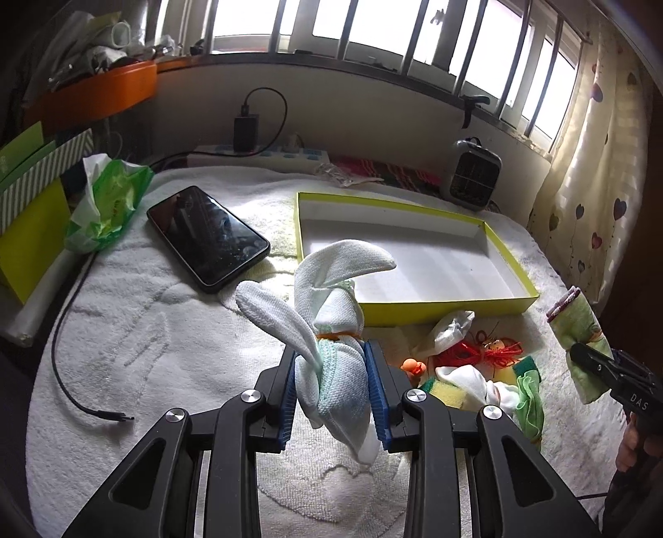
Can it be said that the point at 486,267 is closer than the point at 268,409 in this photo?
No

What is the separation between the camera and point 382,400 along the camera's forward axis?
0.076 metres

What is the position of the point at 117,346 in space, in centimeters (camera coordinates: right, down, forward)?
(-16.7, 5.1, 14.3)

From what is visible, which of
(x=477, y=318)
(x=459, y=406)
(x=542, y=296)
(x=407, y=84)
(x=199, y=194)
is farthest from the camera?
(x=407, y=84)

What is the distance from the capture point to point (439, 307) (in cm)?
19.3

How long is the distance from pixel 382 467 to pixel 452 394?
66 millimetres

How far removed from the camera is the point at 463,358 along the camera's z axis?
0.183 meters

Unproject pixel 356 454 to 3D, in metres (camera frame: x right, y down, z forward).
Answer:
(0.012, 0.077, 0.095)

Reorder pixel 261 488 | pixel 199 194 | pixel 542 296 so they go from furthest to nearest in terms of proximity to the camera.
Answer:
1. pixel 542 296
2. pixel 199 194
3. pixel 261 488

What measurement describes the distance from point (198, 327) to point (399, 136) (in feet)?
1.787

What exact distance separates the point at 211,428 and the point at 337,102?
1.819ft

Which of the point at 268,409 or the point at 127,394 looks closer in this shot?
the point at 268,409

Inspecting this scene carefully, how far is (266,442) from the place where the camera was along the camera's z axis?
6.4 cm

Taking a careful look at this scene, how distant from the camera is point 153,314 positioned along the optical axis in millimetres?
172

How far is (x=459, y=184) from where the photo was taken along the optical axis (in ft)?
1.384

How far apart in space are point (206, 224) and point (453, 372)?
25.9 centimetres

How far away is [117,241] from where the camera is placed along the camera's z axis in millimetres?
211

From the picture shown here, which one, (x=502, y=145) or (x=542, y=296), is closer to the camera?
(x=542, y=296)

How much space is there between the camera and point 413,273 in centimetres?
25.4

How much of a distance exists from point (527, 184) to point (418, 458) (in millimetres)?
850

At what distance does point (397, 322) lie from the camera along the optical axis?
200 mm

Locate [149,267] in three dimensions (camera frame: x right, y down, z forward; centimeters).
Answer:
(-17.4, -1.4, 20.1)

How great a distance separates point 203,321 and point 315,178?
0.284m
